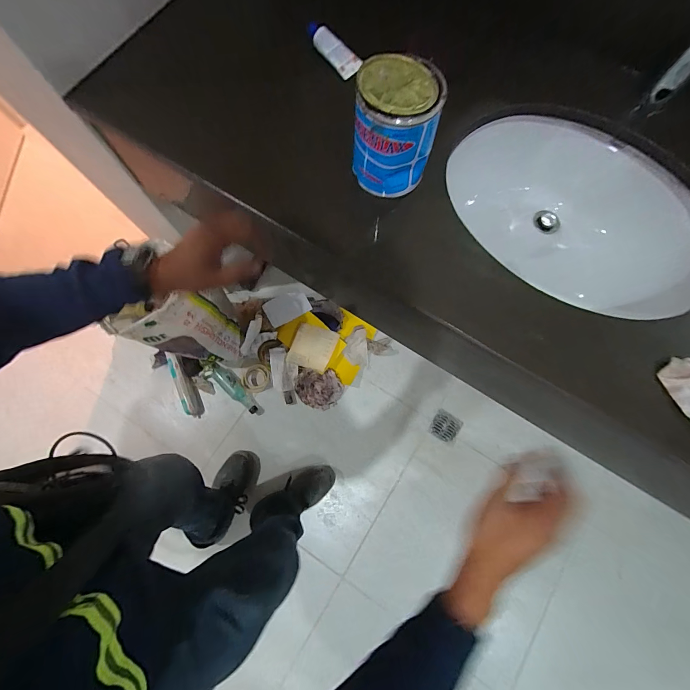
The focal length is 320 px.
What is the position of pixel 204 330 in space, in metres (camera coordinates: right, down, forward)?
(-0.439, -0.045, 1.008)

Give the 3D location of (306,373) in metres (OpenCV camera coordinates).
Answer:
(-0.149, 0.111, 1.242)

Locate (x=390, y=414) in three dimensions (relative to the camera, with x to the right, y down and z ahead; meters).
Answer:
(0.173, 0.264, 1.221)

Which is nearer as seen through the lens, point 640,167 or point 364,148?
point 364,148

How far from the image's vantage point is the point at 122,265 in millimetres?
384

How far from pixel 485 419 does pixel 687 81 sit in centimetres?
96.1

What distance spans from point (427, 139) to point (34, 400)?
1531mm

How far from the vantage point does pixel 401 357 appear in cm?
125.5

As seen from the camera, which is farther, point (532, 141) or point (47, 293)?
point (532, 141)

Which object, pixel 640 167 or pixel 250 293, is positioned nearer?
pixel 640 167

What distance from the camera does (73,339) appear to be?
1231mm

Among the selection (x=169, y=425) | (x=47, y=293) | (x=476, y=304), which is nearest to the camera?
(x=47, y=293)

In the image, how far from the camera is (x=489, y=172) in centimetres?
66.9

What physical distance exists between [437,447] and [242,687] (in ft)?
3.064

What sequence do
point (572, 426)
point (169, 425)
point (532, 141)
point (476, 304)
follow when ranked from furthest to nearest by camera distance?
1. point (169, 425)
2. point (532, 141)
3. point (572, 426)
4. point (476, 304)

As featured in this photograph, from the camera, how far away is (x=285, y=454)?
3.886 feet

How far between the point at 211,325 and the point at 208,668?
0.809m

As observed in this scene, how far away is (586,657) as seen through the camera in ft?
4.457

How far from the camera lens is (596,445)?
0.539 metres

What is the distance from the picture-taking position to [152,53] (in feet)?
1.962

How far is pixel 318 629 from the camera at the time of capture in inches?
39.93

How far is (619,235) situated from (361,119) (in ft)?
1.809

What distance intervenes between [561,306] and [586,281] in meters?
0.277
